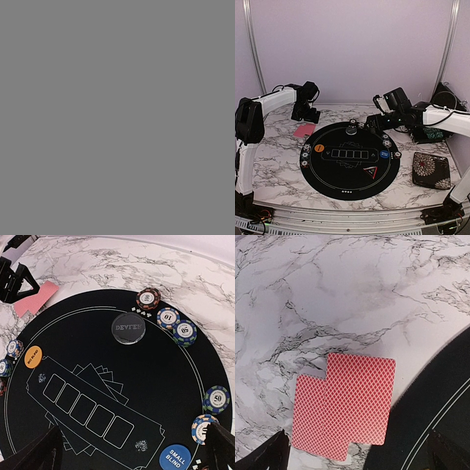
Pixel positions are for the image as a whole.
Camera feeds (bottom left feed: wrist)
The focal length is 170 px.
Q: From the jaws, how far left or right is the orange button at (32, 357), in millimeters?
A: left: 208 millimeters
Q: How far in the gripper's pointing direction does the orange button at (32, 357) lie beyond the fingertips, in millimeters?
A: 211 millimeters
